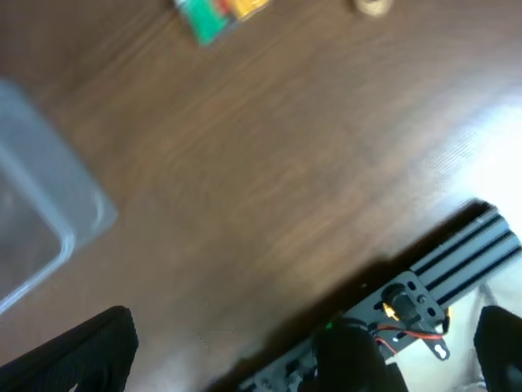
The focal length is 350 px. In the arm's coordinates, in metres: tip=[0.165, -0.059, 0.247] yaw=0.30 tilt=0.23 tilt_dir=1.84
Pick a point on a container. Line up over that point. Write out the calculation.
Container: pixel (34, 206)
Going straight down, the gripper lands at: (299, 178)
Error right in the picture ≈ -0.274 m
Error up in the picture ≈ -0.030 m
Picture right, in the arm's axes = (cos(yaw), sin(yaw)) = (cos(0.30), sin(0.30)) = (0.955, 0.296)
Picture up, in the arm's axes = (-sin(yaw), cos(yaw)) = (-0.296, 0.955)
Move = error right * picture right + error up * picture up = -0.274 * (0.955, 0.296) + (-0.030) * (-0.296, 0.955) = (-0.253, -0.110) m
Goal = tip + move = (0.165, -0.059) + (-0.253, -0.110) = (-0.088, -0.169) m
Length of the move = sqrt((-0.253)^2 + (-0.110)^2) = 0.276 m
Lined up before moving (within 0.02 m)? 0.276 >= 0.02, so no
